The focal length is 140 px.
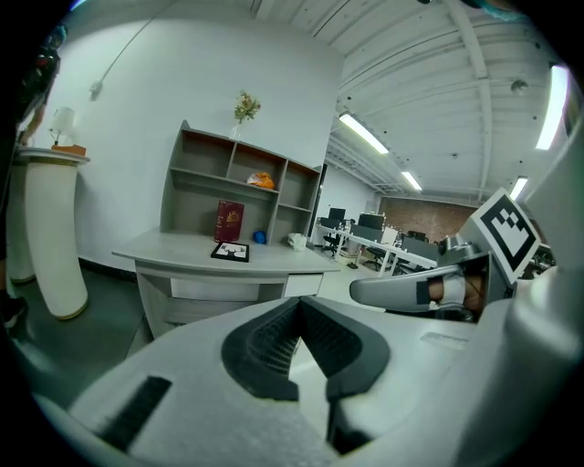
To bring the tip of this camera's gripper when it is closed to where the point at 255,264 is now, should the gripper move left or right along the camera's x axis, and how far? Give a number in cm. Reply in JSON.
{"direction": "left", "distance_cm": 17.1}

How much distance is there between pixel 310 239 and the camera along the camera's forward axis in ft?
13.172

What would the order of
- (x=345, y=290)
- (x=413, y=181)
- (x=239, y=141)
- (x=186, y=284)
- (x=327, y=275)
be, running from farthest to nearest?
(x=413, y=181) → (x=327, y=275) → (x=345, y=290) → (x=186, y=284) → (x=239, y=141)

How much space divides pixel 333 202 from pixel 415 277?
4.285m

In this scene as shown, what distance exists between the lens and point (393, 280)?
0.097 m

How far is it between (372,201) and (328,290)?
4472 millimetres

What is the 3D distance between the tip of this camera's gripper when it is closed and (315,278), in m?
0.598

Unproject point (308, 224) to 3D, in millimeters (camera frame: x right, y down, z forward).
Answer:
(95, -49, 940)

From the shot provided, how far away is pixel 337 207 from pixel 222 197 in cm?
392.4

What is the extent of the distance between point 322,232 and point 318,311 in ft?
13.519

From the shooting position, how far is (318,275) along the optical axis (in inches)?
26.49

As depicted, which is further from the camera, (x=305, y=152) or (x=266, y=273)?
(x=305, y=152)

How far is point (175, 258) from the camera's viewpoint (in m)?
0.389

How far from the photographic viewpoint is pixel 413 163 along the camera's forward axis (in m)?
2.531

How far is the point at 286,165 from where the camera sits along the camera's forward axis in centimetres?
77.0

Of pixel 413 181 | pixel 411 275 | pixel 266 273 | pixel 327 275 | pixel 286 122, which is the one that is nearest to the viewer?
pixel 411 275

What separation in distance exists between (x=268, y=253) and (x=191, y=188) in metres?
0.598

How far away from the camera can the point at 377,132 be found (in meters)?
2.084

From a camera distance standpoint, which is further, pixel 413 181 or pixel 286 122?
pixel 413 181

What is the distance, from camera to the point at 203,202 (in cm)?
72.6

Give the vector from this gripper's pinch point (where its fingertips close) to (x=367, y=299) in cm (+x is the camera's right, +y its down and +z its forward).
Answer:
(5.8, 0.9, 0.0)

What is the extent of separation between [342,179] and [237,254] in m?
4.325

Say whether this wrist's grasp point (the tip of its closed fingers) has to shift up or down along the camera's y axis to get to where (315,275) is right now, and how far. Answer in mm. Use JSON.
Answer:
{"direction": "down", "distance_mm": 162}

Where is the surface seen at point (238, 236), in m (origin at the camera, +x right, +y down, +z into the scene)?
(-0.345, 0.029, 0.804)

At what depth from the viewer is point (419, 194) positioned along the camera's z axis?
378.5 cm

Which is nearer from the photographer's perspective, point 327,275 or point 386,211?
point 327,275

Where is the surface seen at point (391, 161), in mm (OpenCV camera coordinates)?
(2243, -1645, 2638)
